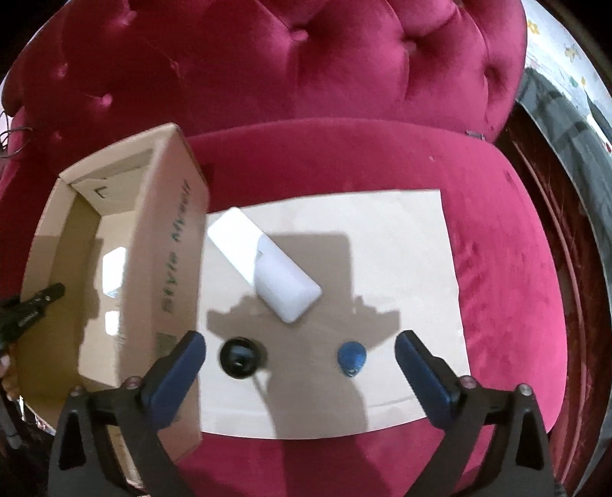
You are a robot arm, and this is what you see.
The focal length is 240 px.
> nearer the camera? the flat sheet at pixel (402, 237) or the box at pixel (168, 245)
The box, it seems.
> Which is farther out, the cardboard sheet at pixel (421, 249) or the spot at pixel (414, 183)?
The spot at pixel (414, 183) sits farther back.
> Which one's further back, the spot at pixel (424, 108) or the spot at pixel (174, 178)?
The spot at pixel (424, 108) sits farther back.
